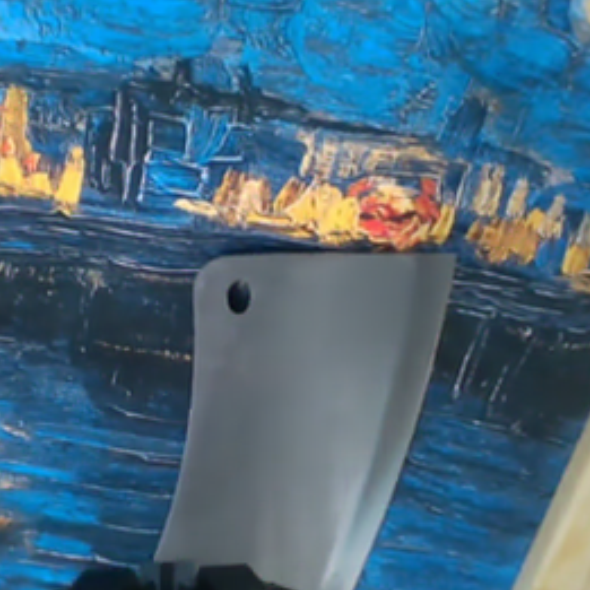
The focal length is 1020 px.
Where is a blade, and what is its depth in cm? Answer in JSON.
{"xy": [313, 362], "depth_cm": 35.3}
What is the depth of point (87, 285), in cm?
33.6
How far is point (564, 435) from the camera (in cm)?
37.7
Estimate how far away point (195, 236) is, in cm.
32.8
